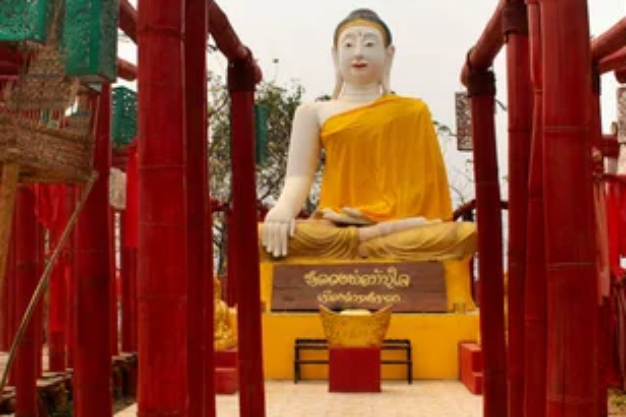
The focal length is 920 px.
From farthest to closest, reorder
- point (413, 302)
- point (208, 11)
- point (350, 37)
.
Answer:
point (350, 37) → point (413, 302) → point (208, 11)

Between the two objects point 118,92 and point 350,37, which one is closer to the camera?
point 118,92

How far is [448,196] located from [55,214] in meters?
8.74

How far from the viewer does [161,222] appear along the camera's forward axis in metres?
4.99

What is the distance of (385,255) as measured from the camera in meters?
13.4

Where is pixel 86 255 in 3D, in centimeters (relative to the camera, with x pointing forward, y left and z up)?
(638, 156, -32)

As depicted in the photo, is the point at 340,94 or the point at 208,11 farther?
the point at 340,94

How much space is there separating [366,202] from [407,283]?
8.91 feet

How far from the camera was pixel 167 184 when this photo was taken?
5020 mm

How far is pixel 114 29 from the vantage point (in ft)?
18.5

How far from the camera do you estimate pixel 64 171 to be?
480 centimetres

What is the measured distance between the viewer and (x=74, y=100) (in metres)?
4.94

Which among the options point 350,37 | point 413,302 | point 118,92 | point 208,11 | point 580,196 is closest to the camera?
point 580,196

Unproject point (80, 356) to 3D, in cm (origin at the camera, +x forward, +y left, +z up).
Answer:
(641, 161, -103)

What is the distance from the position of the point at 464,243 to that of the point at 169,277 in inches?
337

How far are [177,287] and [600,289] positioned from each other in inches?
108

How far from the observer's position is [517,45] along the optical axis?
6227mm

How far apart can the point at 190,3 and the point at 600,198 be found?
116 inches

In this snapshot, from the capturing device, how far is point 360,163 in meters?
15.1

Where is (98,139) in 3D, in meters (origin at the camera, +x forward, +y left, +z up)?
(6.82, 1.58, 0.51)

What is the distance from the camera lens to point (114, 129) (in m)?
8.41

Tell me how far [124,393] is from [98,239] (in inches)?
319

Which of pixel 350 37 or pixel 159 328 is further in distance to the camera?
pixel 350 37
